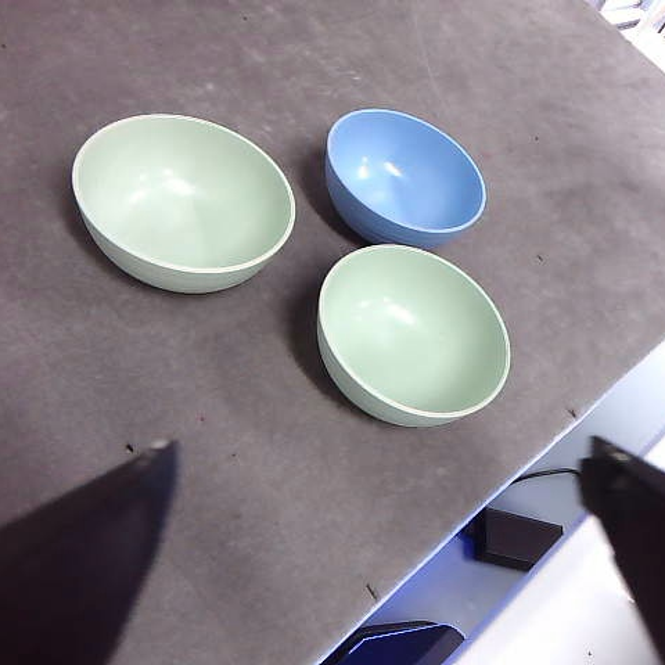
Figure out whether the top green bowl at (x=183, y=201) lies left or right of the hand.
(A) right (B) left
(B)
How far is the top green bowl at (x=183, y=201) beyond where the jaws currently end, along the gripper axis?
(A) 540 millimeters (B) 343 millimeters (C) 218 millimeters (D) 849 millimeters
(B)
